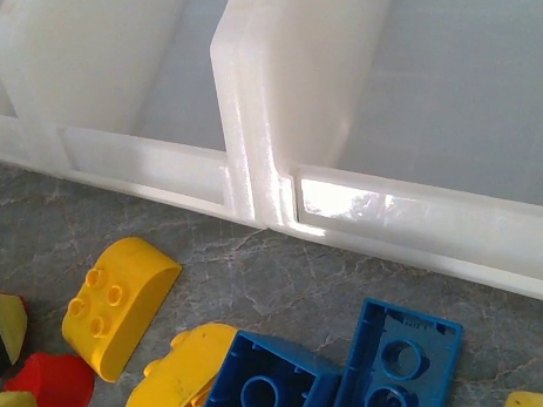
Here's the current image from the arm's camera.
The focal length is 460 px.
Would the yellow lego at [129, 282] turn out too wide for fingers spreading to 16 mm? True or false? true
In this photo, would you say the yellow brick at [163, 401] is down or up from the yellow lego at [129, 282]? down
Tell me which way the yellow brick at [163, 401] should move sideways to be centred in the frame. right
